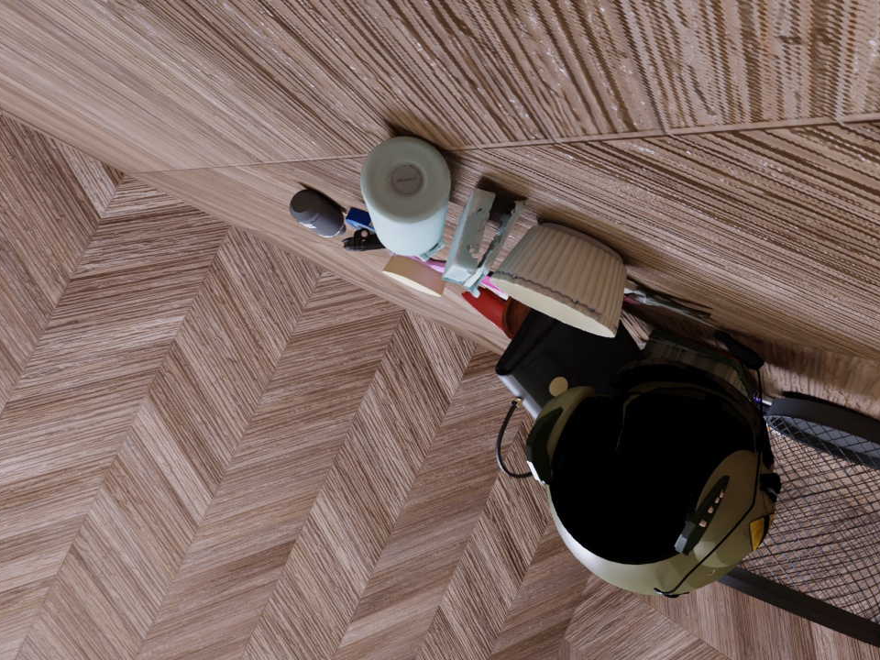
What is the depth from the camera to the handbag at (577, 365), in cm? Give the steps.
Opposite edges: (499, 359), (641, 358)
Real span across the line of sight ≈ 15.5 cm
Span in pixels = √((641 - 499)² + (359 - 358)²) = 142 px
Focal length ≈ 840 px
Distance = focal length × real span / span in pixels = 840 × 15.5 / 142 = 91.7 cm
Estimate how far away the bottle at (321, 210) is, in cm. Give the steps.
Opposite edges: (292, 196), (345, 230)
Real span across the line of sight ≈ 8.6 cm
Span in pixels = √((345 - 292)² + (230 - 196)²) = 63 px
Distance = focal length × real span / span in pixels = 840 × 8.6 / 63 = 114.7 cm
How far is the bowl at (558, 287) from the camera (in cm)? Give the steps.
Opposite edges: (492, 273), (616, 332)
Real span across the line of sight ≈ 11.5 cm
Span in pixels = √((616 - 492)² + (332 - 273)²) = 137 px
Distance = focal length × real span / span in pixels = 840 × 11.5 / 137 = 70.5 cm
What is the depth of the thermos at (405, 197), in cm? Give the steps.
Opposite edges: (406, 136), (407, 257)
Real span across the line of sight ≈ 10.1 cm
Span in pixels = √((407 - 406)² + (257 - 136)²) = 121 px
Distance = focal length × real span / span in pixels = 840 × 10.1 / 121 = 70.1 cm
